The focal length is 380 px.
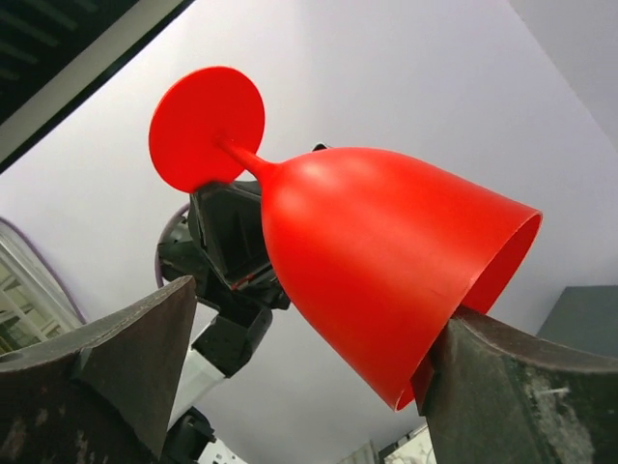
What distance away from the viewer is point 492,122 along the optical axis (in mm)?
712

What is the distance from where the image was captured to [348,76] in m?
0.696

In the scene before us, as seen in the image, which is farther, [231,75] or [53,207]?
[53,207]

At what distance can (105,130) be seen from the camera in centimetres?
70.3

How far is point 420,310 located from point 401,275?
0.011 m

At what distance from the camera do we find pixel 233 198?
24.9 cm

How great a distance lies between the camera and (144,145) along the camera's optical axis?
27.93 inches

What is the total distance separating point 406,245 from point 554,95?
782 millimetres

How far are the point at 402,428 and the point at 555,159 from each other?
63.3cm

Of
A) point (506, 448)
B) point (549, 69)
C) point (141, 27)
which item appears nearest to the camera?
point (506, 448)

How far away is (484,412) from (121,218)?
0.768m

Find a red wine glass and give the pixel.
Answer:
(386, 261)

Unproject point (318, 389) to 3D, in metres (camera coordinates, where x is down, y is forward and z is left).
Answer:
(0.326, 0.799, -0.013)

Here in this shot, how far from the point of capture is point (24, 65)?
2.198 m

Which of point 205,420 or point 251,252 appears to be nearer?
point 251,252

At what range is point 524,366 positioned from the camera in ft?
0.200

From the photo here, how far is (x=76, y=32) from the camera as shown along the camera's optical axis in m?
2.170

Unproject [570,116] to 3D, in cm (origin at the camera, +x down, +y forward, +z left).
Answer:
(-22.4, 71.0, -49.0)
